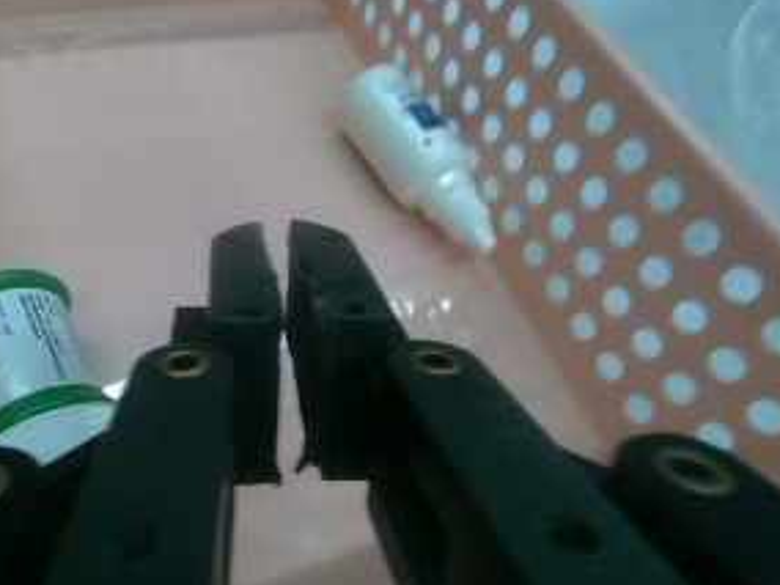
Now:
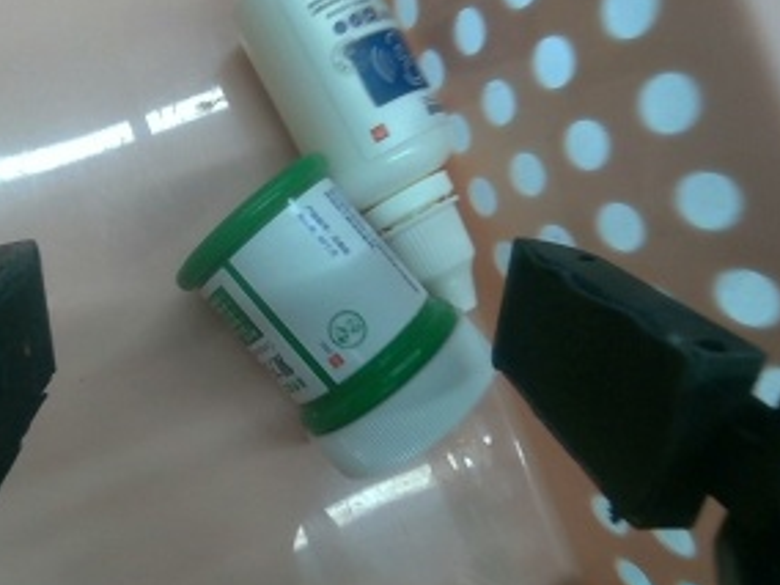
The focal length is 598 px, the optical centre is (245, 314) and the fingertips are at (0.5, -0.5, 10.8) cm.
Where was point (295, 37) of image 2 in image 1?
[377, 105]
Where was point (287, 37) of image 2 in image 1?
[372, 107]
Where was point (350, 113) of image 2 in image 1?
[409, 134]
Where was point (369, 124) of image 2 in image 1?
[421, 139]
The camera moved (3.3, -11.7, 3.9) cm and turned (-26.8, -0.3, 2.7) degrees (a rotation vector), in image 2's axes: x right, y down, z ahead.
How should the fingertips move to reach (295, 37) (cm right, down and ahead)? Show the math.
Same point in image 1: (377, 105)
Lens distortion: small
Corrected for the turn = (377, 105) rotated by (26.8, 0.3, -2.7) degrees = (407, -317)
Shift in y = -317 - 37 = -354 px
Pixels from centre = -317 - 314 = -631 px
Depth = (focal length * move down - pixels from centre * move ahead) / shift = (598 * (-11.7) - (-631) * 3.9) / (-354) = (-6996.6 - (-2460.9)) / (-354) = -4535.7 / (-354) = 12.8 cm
Right of the camera = (x - centre x) * depth / focal length = (295 - 245) * 12.8 / 598 = 1.1 cm
Down from the camera = (y - centre y) * depth / focal length = (37 - 314) * 12.8 / 598 = -5.9 cm
Offset = (right, down, depth) - fingertips = (1.1, -5.9, 12.8) - (0.5, -0.5, 10.8) = (0.6, -5.4, 2.0) cm
Between the fingers? no
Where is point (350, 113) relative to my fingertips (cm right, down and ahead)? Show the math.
Same point in image 1: (409, 134)
Lens distortion: small
Corrected for the turn = (409, 134) rotated by (26.8, 0.3, -2.7) degrees = (447, -267)
Shift in y = -267 - 113 = -380 px
Pixels from centre = -267 - 314 = -581 px
Depth = (focal length * move down - pixels from centre * move ahead) / shift = (598 * (-11.7) - (-581) * 3.9) / (-380) = (-6996.6 - (-2265.9)) / (-380) = -4730.7 / (-380) = 12.4 cm
Right of the camera = (x - centre x) * depth / focal length = (350 - 245) * 12.4 / 598 = 2.2 cm
Down from the camera = (y - centre y) * depth / focal length = (113 - 314) * 12.4 / 598 = -4.2 cm
Offset = (right, down, depth) - fingertips = (2.2, -4.2, 12.4) - (0.5, -0.5, 10.8) = (1.7, -3.7, 1.6) cm
Between the fingers? no
